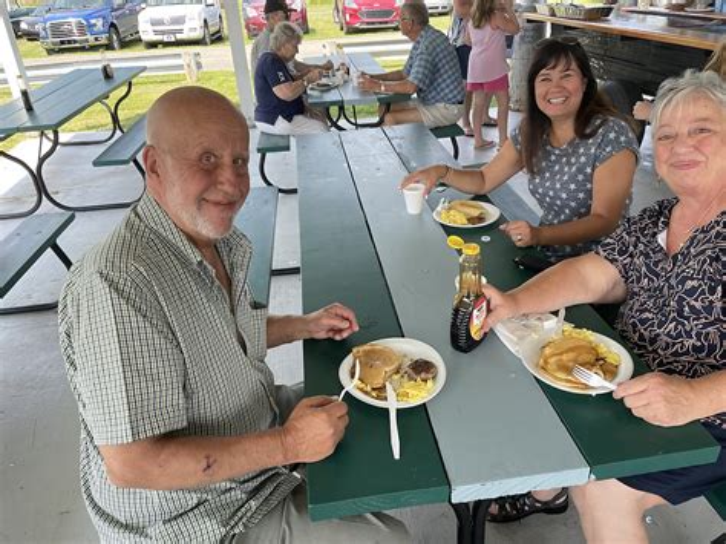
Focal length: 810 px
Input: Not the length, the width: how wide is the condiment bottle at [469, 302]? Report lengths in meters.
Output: Looks like 0.064 meters.
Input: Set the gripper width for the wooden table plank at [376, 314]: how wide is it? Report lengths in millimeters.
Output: Best guess: 196 millimeters.
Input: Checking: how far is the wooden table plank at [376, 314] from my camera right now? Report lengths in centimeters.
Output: The camera is 171.3 centimeters from the wooden table plank at [376, 314].
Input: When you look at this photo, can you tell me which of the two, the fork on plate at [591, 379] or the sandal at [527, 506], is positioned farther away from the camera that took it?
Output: The sandal sits farther back.
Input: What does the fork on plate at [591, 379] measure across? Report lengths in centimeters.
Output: roughly 2.3 centimeters
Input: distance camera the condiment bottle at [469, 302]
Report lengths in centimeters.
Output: Somewhere near 154.7 centimeters.
